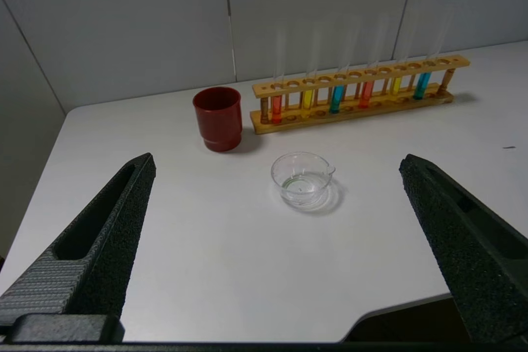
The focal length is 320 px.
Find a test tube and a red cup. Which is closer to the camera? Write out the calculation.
Test tube: at (383, 18), depth ≈ 70.0 cm
Red cup: at (217, 100), depth ≈ 56.6 cm
Depths: 56.6 < 70.0
Answer: red cup
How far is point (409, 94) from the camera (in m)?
0.63
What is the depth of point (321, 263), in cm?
39.4
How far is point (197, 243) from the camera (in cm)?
42.7
